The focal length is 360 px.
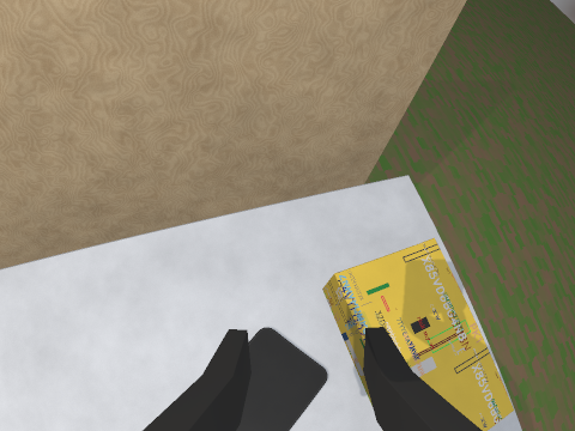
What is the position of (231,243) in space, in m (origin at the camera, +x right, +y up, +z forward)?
(-0.056, -0.028, 0.364)

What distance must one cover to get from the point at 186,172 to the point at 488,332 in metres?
1.21

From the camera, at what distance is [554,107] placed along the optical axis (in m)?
1.90

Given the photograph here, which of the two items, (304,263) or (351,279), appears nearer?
(351,279)

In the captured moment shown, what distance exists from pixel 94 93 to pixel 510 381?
142.8cm

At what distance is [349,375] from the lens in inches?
12.45

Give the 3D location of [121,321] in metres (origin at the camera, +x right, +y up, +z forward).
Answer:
(-0.159, -0.099, 0.311)

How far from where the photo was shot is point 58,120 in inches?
10.51

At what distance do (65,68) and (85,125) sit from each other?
0.217ft

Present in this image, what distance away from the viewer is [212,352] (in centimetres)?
31.1

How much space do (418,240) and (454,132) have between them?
55.66 inches

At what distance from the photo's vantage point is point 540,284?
1.25 meters

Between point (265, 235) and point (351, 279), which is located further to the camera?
point (265, 235)

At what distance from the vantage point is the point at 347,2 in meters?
0.26

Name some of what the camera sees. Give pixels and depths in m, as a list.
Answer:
- phone [278,383]: 0.298 m
- box [421,327]: 0.295 m

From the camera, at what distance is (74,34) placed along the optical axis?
0.678 ft

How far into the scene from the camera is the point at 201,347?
312 mm
